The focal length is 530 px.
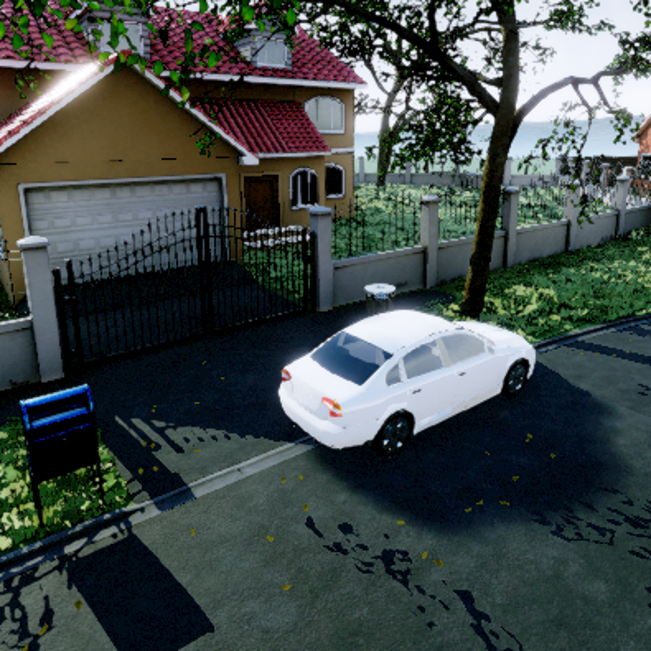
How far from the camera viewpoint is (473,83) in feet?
36.4

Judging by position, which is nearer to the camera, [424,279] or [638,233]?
[424,279]

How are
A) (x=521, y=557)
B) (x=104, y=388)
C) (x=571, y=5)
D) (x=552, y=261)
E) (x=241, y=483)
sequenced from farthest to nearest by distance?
(x=571, y=5) > (x=552, y=261) > (x=104, y=388) > (x=241, y=483) > (x=521, y=557)

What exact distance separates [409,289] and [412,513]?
8792 millimetres

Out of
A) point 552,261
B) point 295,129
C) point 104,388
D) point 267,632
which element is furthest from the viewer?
point 295,129

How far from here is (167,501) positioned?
677 centimetres

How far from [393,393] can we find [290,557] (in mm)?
2357

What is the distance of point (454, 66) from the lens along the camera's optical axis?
36.3 feet

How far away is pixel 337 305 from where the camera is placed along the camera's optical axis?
13.2m

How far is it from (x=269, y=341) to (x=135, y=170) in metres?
6.21

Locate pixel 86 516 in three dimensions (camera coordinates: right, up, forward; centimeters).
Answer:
(-272, -212, 648)

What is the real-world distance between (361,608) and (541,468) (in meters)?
3.19

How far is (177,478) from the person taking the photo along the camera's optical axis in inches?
281

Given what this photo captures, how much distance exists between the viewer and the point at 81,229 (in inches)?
520

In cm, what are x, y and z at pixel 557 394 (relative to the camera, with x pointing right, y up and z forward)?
(391, -110, 900)

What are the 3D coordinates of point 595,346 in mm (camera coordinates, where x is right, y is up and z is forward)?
(5578, -382, 10871)

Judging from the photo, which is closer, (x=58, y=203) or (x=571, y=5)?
(x=58, y=203)

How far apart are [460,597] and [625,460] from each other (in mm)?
3416

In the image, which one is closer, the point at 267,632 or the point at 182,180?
the point at 267,632

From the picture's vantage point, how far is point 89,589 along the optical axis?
5.59 metres

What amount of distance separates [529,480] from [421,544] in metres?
1.87

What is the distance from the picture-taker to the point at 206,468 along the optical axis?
24.0ft

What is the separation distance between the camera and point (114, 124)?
41.9 feet
